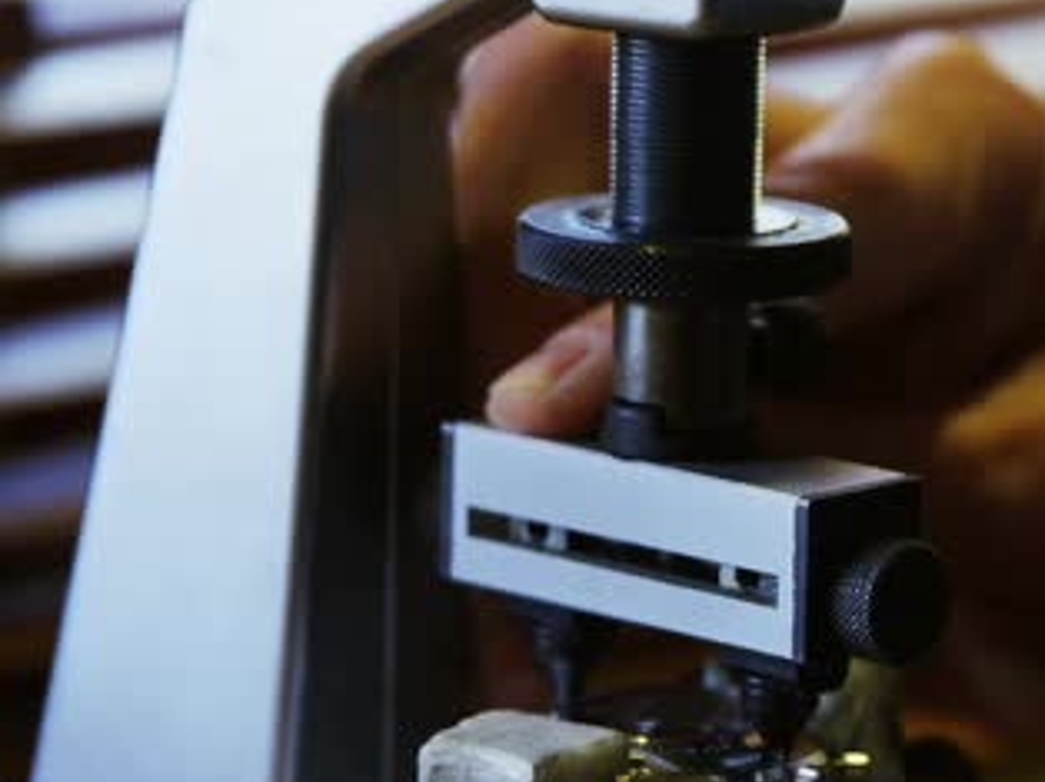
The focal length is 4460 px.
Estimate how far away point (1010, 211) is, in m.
0.647
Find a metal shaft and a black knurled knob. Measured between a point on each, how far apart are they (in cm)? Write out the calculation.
Metal shaft: pixel (683, 201), depth ≈ 48.9 cm
Black knurled knob: pixel (893, 600), depth ≈ 48.9 cm
Difference across the image ≈ 4.9 cm
Depth difference = 48.9 − 48.9 = 0.0 cm
Total distance = √(difference across the image² + depth difference²) = √(4.9² + 0.0²) = 4.9 cm
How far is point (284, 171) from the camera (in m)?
0.533
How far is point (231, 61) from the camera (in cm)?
53.8
